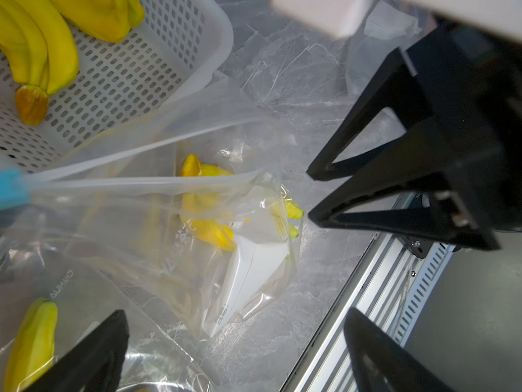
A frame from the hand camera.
Q1. Operator question: is the white basket @ (135, 73) to the gripper's left in this view? (yes/no)
A1. Yes

Q2. Relative to the gripper's current aim, how far over and up or down is the yellow banana @ (33, 346) (millimeters)? A rough figure will do. Reply in plain English.
A2. Aiming the tool tip at the yellow banana @ (33, 346) without moving forward requires 196 millimeters to the left and 130 millimeters down.

Q3. up or down in the cam view to aim at the white basket @ (135, 73)
Reply in plain English.
A3. In the camera picture, the jaws need to travel toward the white basket @ (135, 73) by going up.

Q4. How far away along the pointing direction is the yellow banana @ (33, 346) from the gripper fingertips (millimeters)? A rough figure will do. Reply in plain English.
A4. In the gripper's forward direction, the gap from the tips to the yellow banana @ (33, 346) measures 68 millimeters.

Q5. Forward distance along the approach axis, fingertips to the white basket @ (135, 73) (millimeters)? A rough figure will do. Reply in plain English.
A5. The forward distance from the fingertips along the approach axis to the white basket @ (135, 73) is 296 millimeters.

